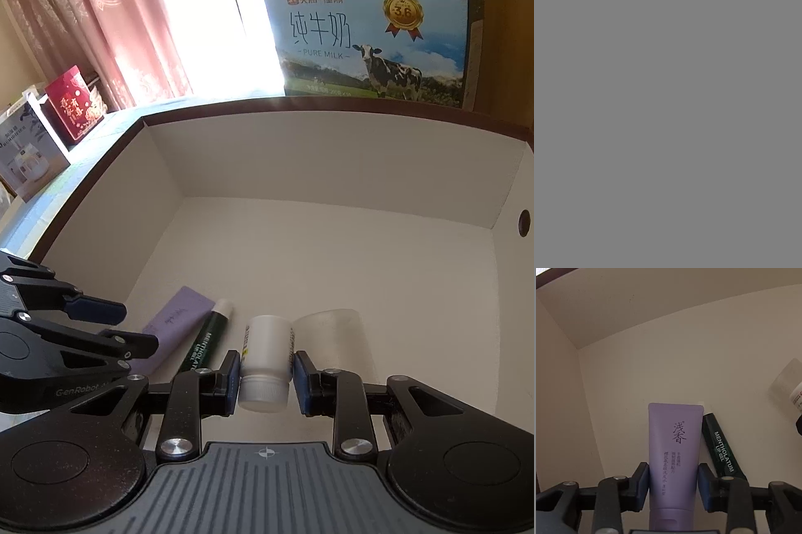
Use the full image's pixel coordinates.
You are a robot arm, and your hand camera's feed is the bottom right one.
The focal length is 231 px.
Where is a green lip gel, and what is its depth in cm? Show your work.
Pixel: (721, 452)
Edge pixels: (710, 455), (729, 445)
Span in pixels = √((729 − 710)² + (455 − 445)²) = 21 px
Actual span ≈ 1.8 cm
Depth = focal length × actual span / span in pixels = 231 × 1.8 / 21 = 19.8 cm
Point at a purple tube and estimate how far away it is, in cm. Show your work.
Pixel: (674, 450)
Edge pixels: (649, 466), (697, 468)
Span in pixels = √((697 − 649)² + (468 − 466)²) = 48 px
Actual span ≈ 2.8 cm
Depth = focal length × actual span / span in pixels = 231 × 2.8 / 48 = 13.5 cm
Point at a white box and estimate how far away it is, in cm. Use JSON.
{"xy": [556, 363], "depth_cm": 17.7}
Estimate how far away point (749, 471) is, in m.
0.197
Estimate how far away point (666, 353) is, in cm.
24.2
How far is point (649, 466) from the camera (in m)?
0.136
